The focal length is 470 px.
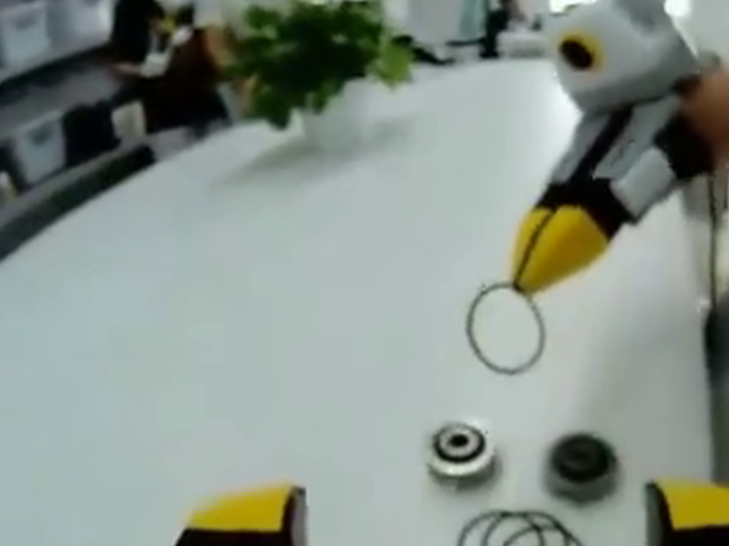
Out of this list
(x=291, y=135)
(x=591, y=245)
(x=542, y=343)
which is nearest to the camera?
(x=591, y=245)

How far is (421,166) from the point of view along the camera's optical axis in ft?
2.35

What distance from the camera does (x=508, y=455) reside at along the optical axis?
0.26 m

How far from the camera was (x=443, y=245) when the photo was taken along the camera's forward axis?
491 mm

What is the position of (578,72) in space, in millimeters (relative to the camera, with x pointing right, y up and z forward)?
(118, 116, 234)

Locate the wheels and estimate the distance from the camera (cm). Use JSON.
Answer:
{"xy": [459, 450], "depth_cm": 24.7}

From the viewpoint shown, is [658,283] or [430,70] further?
[430,70]

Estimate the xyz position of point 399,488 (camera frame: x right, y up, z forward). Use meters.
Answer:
(0.016, -0.124, 0.254)

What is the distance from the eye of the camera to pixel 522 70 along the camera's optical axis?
148.7cm

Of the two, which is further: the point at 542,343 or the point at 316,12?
the point at 316,12

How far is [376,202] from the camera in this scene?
0.62m

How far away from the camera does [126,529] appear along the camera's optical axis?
25.5 cm

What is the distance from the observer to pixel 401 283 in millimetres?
443

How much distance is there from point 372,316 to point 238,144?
2.832 ft

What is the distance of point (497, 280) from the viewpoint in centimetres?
41.3

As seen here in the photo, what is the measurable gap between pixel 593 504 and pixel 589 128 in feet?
0.72

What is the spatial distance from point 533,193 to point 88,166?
2.02m

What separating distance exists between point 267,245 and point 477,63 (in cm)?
151.6
